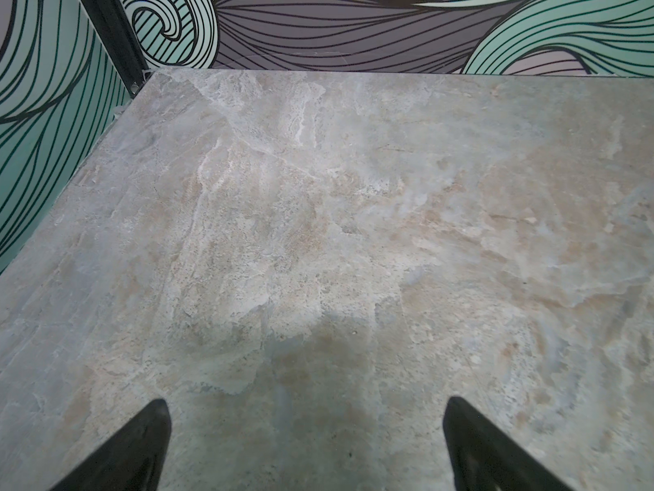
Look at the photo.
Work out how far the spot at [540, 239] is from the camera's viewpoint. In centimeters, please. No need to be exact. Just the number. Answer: 21
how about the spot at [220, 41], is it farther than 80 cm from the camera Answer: no
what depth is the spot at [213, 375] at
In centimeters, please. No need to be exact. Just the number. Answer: 15
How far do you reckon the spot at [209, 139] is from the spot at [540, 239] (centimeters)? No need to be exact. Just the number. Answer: 29
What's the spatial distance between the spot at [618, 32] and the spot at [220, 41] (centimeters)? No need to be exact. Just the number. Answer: 46
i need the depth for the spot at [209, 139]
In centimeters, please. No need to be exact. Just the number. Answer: 27
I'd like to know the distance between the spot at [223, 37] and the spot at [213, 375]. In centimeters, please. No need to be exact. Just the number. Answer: 37
